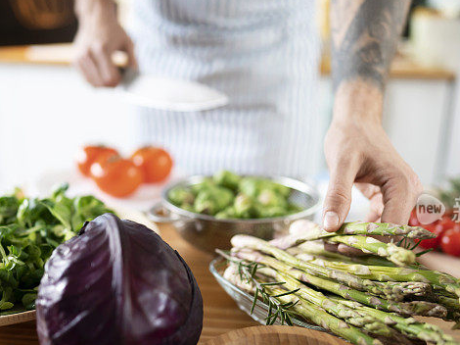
the depth at the metal bowl at (231,226) (meters)?
0.682

Quick one: depth of the asparagus spear at (376,313) (meters)?
0.467

which is nearer, the spot at pixel (65,335) or the wooden plate at (393,343)
spot at pixel (65,335)

The bunch of green asparagus at (357,285): how much farther than the red cabbage at (118,312) (meters)?
0.104

Less than 0.66 m from the camera: is that where the spot at pixel (78,286) is? Write 1 for yes and 0 for no.
1

Of the spot at pixel (50,314) and the spot at pixel (104,72), is the latter farther from the camera? Write 1 for yes and 0 for no.
1

